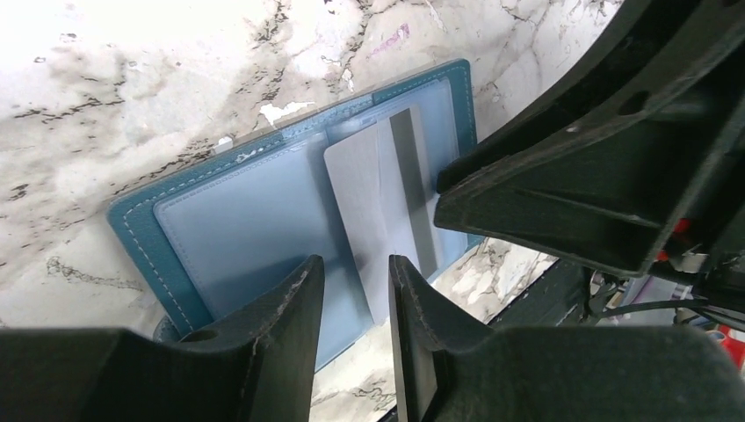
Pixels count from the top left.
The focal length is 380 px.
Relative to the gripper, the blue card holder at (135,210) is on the left.
